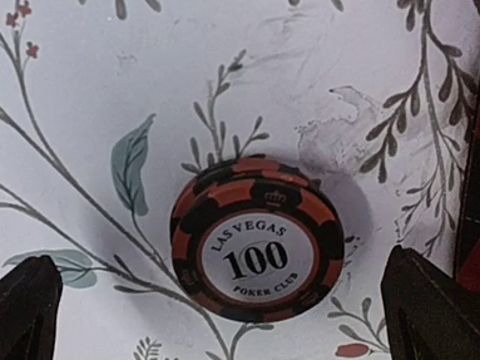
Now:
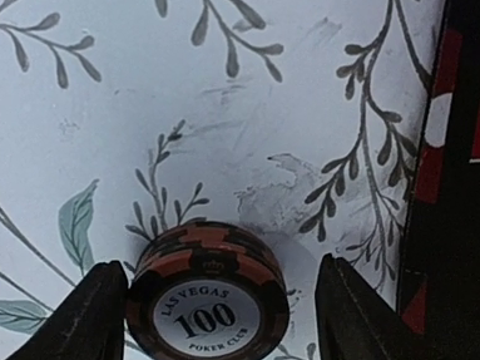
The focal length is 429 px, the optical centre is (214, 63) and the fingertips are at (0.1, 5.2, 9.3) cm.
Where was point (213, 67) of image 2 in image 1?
out of view
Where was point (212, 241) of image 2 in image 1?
[272, 171]
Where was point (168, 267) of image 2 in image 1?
[227, 196]
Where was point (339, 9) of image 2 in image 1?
out of view
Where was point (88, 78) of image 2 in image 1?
[147, 8]
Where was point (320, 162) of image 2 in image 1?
[381, 96]
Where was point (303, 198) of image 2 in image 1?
[365, 135]
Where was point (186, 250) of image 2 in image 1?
[246, 179]
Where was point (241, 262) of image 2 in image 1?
[303, 197]
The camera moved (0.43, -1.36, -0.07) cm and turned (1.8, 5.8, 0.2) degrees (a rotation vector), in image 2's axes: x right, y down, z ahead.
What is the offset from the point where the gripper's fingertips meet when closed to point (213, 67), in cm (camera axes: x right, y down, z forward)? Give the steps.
In image 1: out of view, so can't triangulate
Estimated depth ≈ 10.0 cm
Right of the camera = (x - centre x) * depth / focal length = (213 - 214) * 10.0 / 429 = 0.0 cm
Down from the camera = (y - centre y) * depth / focal length = (67 - 63) * 10.0 / 429 = 0.1 cm
From the fingertips = (right, down, depth) - fingertips = (0.0, 0.1, 10.0) - (0.1, 5.2, 9.3) = (-0.1, -5.1, 0.7) cm
Between the fingers? no
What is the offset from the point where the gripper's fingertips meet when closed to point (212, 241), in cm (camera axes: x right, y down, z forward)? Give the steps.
In image 1: (272, 171)
Lens distortion: too large to triangulate
Estimated depth ≈ 9.2 cm
Right of the camera ≈ 0.0 cm
Down from the camera ≈ 4.1 cm
From the fingertips = (right, down, depth) - fingertips = (0.0, 4.1, 9.2) - (0.1, 5.2, 9.3) = (-0.1, -1.1, -0.1) cm
Between the fingers? maybe
